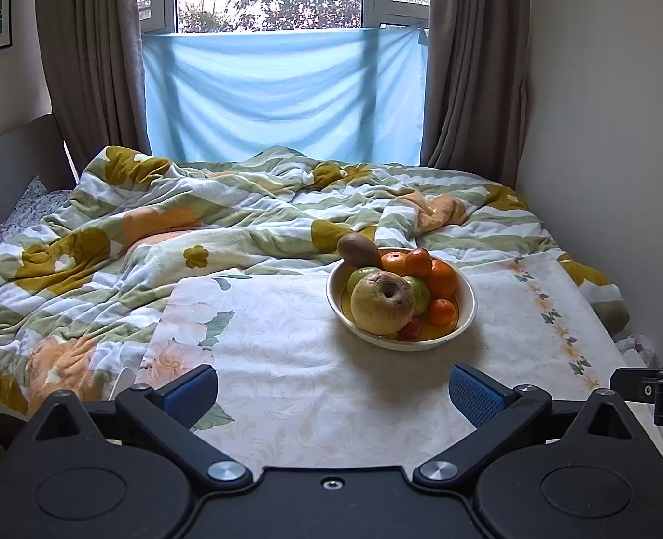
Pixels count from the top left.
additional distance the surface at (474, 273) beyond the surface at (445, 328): 13.4 centimeters
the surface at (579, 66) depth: 87.4 centimeters
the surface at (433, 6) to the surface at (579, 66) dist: 62.4 centimeters
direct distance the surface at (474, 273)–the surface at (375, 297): 27.4 centimeters
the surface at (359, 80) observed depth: 146.6 centimeters
